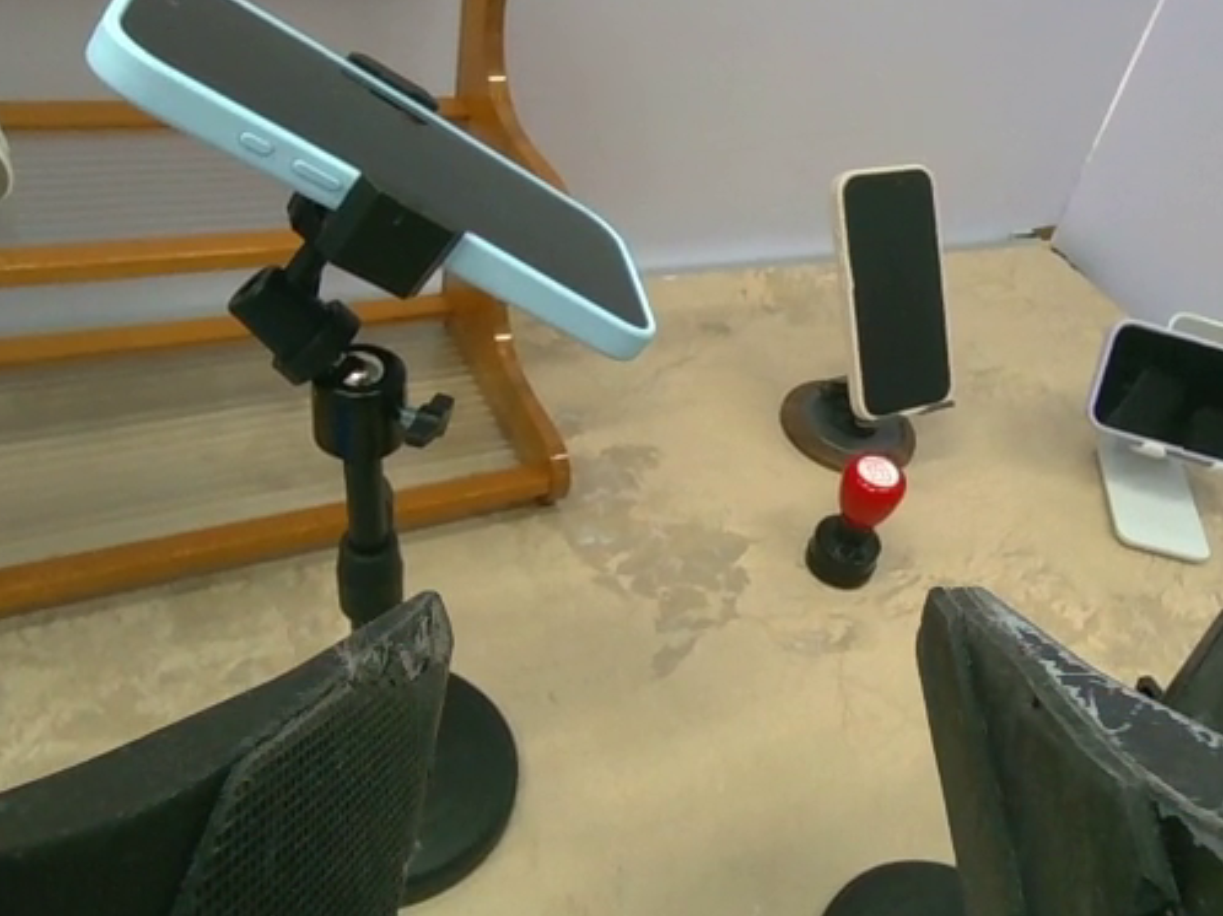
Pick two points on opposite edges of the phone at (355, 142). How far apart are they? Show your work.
True size: about 14.7 cm
Edges: (107, 7), (646, 300)
Apparent size = sqrt((646 - 107)^2 + (300 - 7)^2) = 613 px
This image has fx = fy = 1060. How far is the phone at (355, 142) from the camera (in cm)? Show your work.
Depth = focal length * true size / apparent size = 1060 * 14.7 / 613 = 25.4 cm
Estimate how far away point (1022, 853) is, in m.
0.113
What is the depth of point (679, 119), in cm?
75.8
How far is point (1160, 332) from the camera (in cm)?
67.9
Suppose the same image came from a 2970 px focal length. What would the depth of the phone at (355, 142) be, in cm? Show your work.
Depth = focal length * true size / apparent size = 2970 * 14.7 / 613 = 71.2 cm
